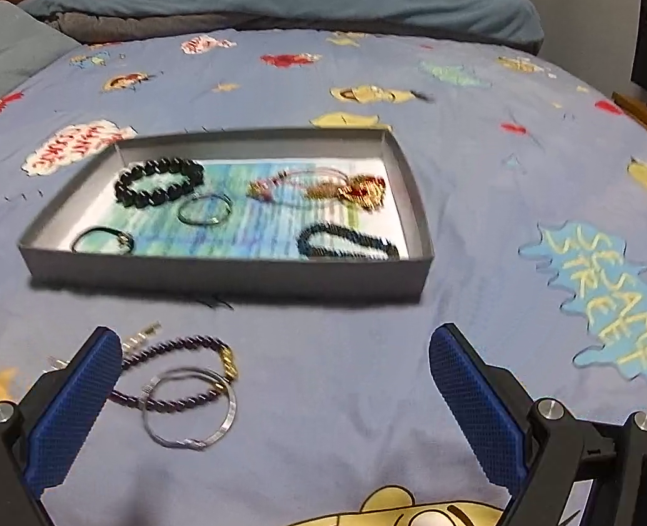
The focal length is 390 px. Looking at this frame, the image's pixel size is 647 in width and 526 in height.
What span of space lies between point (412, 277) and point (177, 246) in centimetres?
17.4

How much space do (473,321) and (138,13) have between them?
4.261 feet

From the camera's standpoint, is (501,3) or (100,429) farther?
(501,3)

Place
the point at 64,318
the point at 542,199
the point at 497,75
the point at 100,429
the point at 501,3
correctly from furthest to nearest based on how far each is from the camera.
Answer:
the point at 501,3
the point at 497,75
the point at 542,199
the point at 64,318
the point at 100,429

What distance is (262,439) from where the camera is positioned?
16.9cm

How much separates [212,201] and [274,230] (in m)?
0.072

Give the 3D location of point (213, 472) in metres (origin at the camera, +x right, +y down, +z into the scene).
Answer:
(-0.047, 0.098, 0.154)

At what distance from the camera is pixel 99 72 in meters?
0.701

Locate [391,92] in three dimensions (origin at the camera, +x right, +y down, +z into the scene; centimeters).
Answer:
(11.3, -26.4, 56.0)

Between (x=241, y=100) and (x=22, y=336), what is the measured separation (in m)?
0.450

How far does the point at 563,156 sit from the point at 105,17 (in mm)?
1343

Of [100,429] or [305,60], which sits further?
[305,60]

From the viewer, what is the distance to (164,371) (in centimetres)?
19.5

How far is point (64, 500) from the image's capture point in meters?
0.130

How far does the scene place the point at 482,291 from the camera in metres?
0.245

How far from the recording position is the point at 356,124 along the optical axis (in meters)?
0.447

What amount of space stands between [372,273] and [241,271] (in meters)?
0.077

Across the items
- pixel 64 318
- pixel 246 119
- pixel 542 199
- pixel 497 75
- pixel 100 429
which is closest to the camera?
pixel 100 429

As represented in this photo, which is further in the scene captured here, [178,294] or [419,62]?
[419,62]

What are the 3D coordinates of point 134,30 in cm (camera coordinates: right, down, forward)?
(-58.7, -73.5, 95.1)

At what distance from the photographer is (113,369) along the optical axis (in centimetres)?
9.8

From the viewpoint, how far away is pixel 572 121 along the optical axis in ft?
1.680

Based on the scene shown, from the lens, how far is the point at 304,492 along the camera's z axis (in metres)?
0.151
